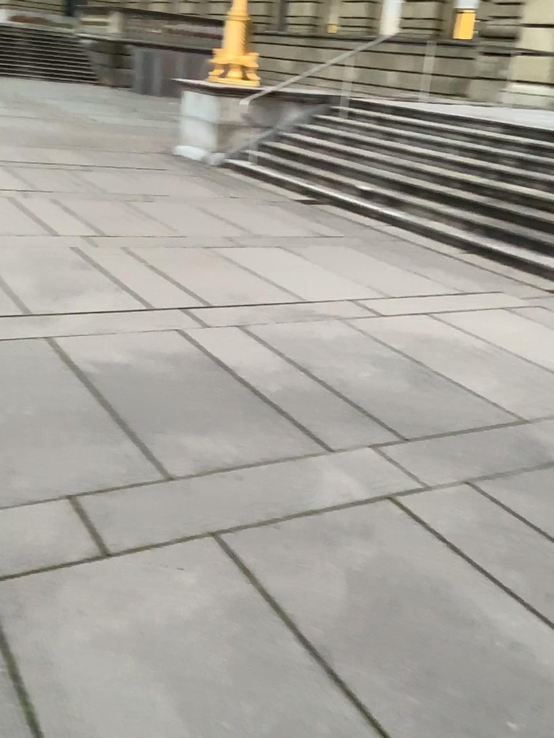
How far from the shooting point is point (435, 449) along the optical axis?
3619 millimetres

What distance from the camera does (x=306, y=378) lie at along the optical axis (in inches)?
168

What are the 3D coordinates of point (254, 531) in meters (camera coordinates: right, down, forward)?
(-0.07, 0.55, 2.84)

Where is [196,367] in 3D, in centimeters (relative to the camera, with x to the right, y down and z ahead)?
(-41, -1, 426)

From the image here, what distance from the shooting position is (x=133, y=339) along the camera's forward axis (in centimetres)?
453

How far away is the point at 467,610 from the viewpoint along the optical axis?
8.28ft

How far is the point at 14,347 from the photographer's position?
4233mm

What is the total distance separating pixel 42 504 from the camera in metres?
2.87

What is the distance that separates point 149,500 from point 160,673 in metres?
0.89

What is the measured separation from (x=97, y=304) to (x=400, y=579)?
2.96m

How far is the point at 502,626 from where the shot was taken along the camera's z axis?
2.47 meters

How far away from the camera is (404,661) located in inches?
89.7

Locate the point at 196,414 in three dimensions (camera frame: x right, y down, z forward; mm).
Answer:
(-358, 201, 3713)

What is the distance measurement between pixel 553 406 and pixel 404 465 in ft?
4.00

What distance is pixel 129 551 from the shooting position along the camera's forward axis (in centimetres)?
265
